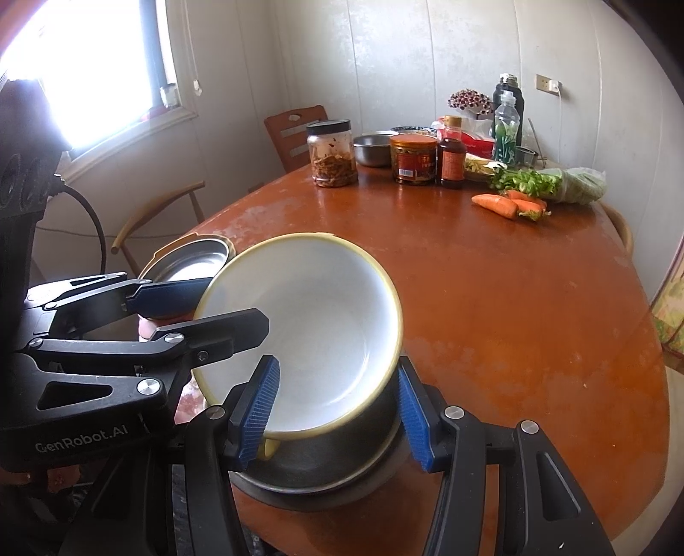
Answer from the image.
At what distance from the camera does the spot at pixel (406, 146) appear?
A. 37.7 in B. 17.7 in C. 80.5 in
B
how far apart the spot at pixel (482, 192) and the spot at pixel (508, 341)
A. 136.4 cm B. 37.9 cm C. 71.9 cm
B
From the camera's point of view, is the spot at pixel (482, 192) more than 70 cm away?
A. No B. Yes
A
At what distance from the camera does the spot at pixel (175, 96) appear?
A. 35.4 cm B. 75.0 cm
B
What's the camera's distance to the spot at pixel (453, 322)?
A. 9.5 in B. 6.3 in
A
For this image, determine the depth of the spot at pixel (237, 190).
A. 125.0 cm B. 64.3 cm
A
